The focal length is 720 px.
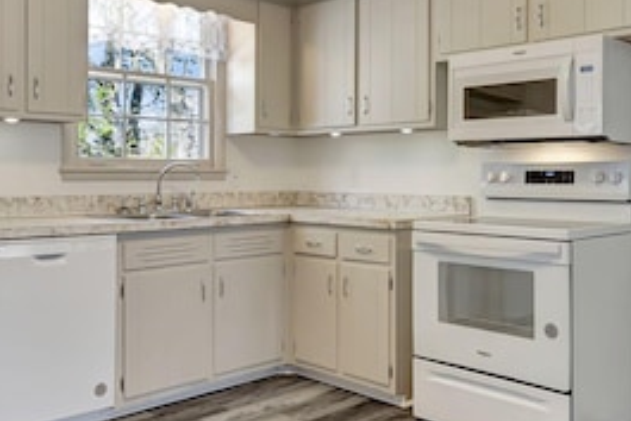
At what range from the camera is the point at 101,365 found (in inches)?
127

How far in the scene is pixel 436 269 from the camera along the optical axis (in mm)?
3270

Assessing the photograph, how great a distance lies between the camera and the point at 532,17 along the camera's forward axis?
3.23 meters

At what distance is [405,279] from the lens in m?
3.57

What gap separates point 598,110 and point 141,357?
2327 millimetres

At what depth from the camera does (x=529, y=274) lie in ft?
9.55

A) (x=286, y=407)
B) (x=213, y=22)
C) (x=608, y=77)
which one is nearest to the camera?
(x=608, y=77)

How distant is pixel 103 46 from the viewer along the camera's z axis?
153 inches

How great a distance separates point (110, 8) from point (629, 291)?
293 centimetres

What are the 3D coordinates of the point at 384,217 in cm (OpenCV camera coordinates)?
(36, 3, 367)

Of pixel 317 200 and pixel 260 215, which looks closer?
pixel 260 215

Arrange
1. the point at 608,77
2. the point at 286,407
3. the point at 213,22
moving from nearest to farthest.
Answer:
1. the point at 608,77
2. the point at 286,407
3. the point at 213,22

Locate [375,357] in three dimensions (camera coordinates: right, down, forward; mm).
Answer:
(302, 735, 3593)

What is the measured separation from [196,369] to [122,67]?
1.69m

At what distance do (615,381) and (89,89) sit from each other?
2.94 meters

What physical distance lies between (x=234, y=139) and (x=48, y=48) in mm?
1345

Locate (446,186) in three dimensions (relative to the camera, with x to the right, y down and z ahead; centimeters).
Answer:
(73, -14, 395)

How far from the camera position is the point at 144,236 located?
3403 mm

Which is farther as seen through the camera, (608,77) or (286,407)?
(286,407)

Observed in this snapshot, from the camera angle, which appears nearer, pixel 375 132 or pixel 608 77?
pixel 608 77

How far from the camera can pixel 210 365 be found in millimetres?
3686

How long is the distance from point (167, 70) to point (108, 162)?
2.29 feet

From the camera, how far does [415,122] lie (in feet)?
12.4
